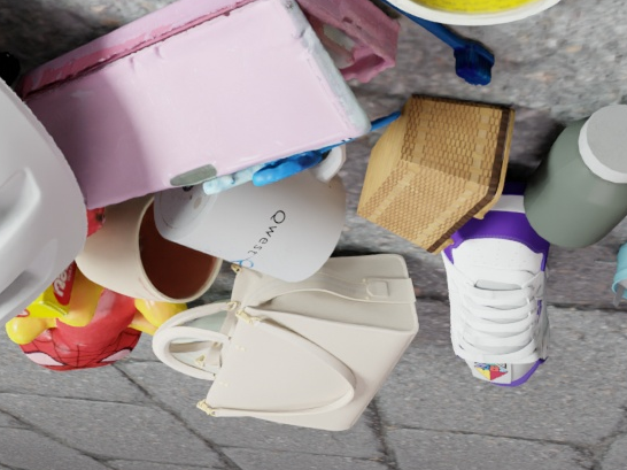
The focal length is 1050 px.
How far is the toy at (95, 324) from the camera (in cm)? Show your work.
Edge pixels: (6, 329), (185, 304)
True size ≈ 16.5 cm
Size in the image = √((185 − 6)² + (329 − 304)²) = 181 px
Depth = focal length × true size ÷ size in the image = 1050 × 16.5 ÷ 181 = 95.7 cm
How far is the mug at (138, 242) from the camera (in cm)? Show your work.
Edge pixels: (106, 207), (201, 296)
True size ≈ 10.0 cm
Size in the image = √((201 − 106)² + (296 − 207)²) = 130 px
Depth = focal length × true size ÷ size in the image = 1050 × 10.0 ÷ 130 = 80.8 cm
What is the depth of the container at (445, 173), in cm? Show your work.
Edge pixels: (466, 100), (429, 252)
True size ≈ 9.7 cm
Size in the image = √((466 − 429)² + (252 − 100)²) = 156 px
Depth = focal length × true size ÷ size in the image = 1050 × 9.7 ÷ 156 = 65.3 cm
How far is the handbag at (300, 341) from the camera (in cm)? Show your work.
Edge pixels: (152, 351), (417, 318)
True size ≈ 22.6 cm
Size in the image = √((417 − 152)² + (351 − 318)²) = 267 px
Depth = focal length × true size ÷ size in the image = 1050 × 22.6 ÷ 267 = 88.9 cm
